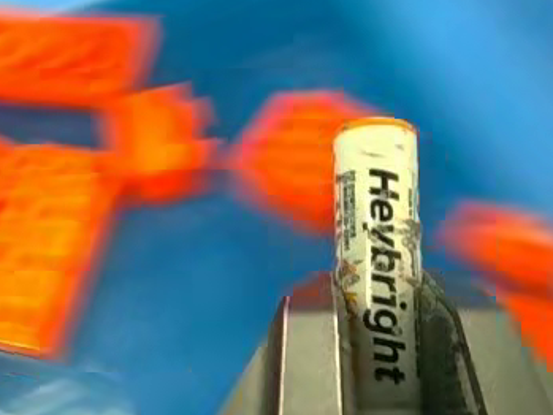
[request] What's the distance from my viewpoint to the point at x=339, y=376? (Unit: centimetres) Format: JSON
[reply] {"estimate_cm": 6.8}
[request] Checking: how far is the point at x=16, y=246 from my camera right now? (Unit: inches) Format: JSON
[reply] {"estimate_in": 6.4}
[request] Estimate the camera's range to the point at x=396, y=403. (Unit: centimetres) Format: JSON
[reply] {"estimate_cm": 8.4}
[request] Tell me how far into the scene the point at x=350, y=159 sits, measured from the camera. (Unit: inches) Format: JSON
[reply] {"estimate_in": 4.0}
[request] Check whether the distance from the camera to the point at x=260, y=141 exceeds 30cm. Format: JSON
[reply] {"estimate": false}
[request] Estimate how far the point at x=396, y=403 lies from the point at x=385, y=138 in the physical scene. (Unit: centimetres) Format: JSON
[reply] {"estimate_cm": 4.1}
